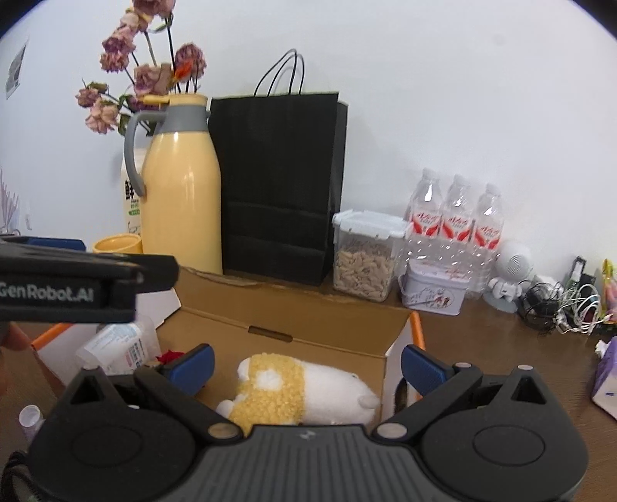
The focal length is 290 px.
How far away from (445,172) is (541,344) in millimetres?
364

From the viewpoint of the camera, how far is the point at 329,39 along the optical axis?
428 mm

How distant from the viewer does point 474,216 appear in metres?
0.463

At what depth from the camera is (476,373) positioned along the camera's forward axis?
0.079 meters

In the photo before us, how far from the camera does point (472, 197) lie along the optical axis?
1.535ft

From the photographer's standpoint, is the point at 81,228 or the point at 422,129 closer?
the point at 422,129

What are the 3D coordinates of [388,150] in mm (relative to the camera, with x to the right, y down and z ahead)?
(150, -245, 494)

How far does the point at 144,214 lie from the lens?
1.256ft

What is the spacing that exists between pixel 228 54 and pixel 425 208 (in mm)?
545

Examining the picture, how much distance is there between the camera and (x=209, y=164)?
390mm

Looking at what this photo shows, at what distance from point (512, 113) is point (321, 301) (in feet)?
1.717

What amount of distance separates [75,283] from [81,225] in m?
1.083

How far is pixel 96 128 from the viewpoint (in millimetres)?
378

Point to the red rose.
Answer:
(170, 355)

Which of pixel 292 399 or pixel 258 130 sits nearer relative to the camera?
pixel 292 399

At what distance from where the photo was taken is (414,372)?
0.116 metres

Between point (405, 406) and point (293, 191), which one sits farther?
point (293, 191)

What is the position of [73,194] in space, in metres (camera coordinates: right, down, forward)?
(-0.886, -0.318, 0.770)

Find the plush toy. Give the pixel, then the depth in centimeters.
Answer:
(297, 390), 21.0 centimeters
